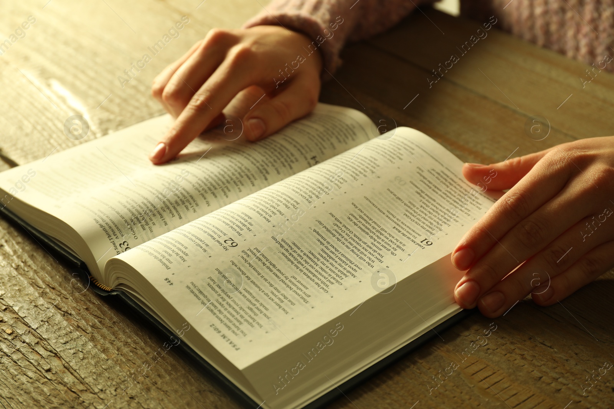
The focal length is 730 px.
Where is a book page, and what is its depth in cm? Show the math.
Location: (314, 245)
Edge pixels: (155, 306), (483, 189)
Span in pixels = sqrt((483 - 155)^2 + (306 - 189)^2) = 348 px
True span: about 19.5 cm
Distance from the camera = focal length * true span / span in pixels = 730 * 19.5 / 348 = 40.9 cm
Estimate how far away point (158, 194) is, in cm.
44.8
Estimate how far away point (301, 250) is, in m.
0.407
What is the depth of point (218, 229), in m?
0.408
